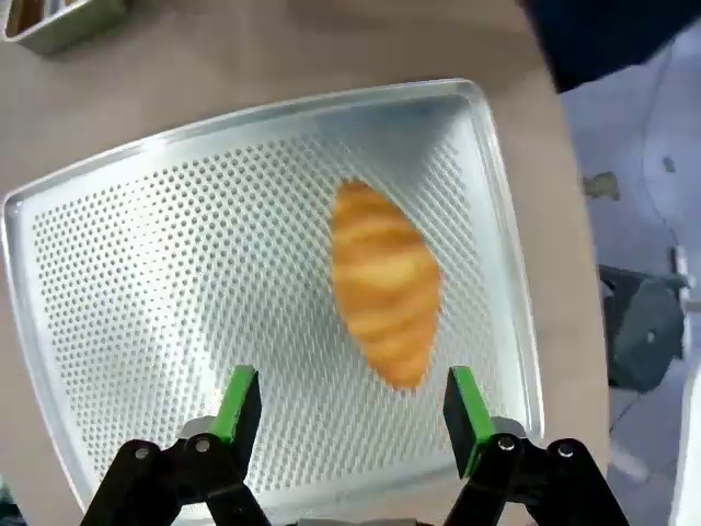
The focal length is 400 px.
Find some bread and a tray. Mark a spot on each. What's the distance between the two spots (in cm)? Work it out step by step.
Bread: pixel (386, 274), depth ≈ 23.0 cm
Tray: pixel (167, 260), depth ≈ 26.5 cm
Offset in the image plane ≈ 15.3 cm
Depth offset = 26.5 - 23.0 = 3.5 cm
Straight-line distance = √(offset in the image plane² + depth offset²) = √(15.3² + 3.5²) = 15.7 cm
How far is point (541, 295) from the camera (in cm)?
29.4
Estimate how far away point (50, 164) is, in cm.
25.5
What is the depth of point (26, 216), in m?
0.252
